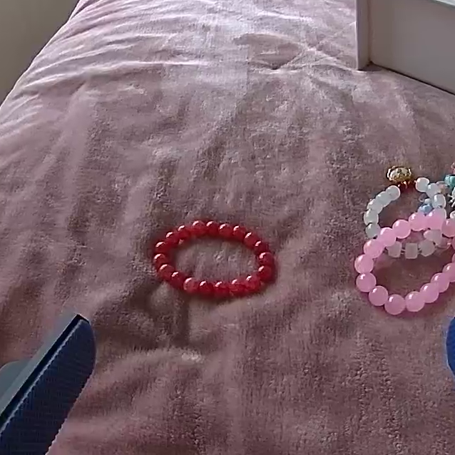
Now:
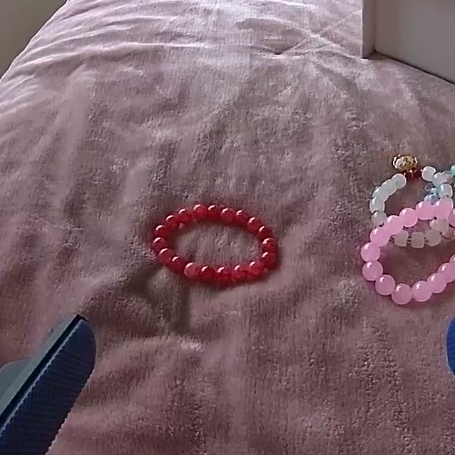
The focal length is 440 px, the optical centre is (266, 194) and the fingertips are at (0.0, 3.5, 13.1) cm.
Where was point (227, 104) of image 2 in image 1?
[225, 121]
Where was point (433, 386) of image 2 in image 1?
[426, 395]
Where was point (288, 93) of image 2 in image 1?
[285, 108]
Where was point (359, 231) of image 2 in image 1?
[354, 243]
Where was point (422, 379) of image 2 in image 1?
[415, 387]
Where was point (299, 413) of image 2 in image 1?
[294, 421]
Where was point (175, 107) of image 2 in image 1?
[175, 125]
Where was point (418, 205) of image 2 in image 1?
[412, 216]
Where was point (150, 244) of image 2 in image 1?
[150, 260]
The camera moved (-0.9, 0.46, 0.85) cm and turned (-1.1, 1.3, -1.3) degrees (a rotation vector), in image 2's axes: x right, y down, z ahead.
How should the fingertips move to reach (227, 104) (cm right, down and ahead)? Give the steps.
In image 1: (225, 121)
Lens distortion: small
With the camera's turn undone = (225, 121) rotated by (1.1, -1.3, 1.3) degrees = (217, 111)
Shift in x = 217 - 227 = -10 px
Pixels from centre = 217 - 266 = -49 px
Depth = (focal length × move right - pixels from centre × move ahead) / shift = (440 × (-0.9) - (-49) × 0.85) / (-10) = (-396 - (-41.65)) / (-10) = -354.35 / (-10) = 35.4 cm
Right of the camera ≈ -3.2 cm
Down from the camera ≈ -7.4 cm
Offset = (right, down, depth) - fingertips = (-3.2, -7.4, 35.4) - (0.0, 3.5, 13.1) = (-3.2, -10.9, 22.3) cm
Is that point where the fingertips would close? no
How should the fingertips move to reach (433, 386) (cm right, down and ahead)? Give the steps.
In image 1: (426, 395)
Lens distortion: too large to triangulate
Depth by eye ≈ 19.9 cm
Right of the camera ≈ 8.6 cm
Down from the camera ≈ 9.9 cm
Offset = (right, down, depth) - fingertips = (8.6, 9.9, 19.9) - (0.0, 3.5, 13.1) = (8.6, 6.4, 6.8) cm
Is that point where the fingertips would close? no
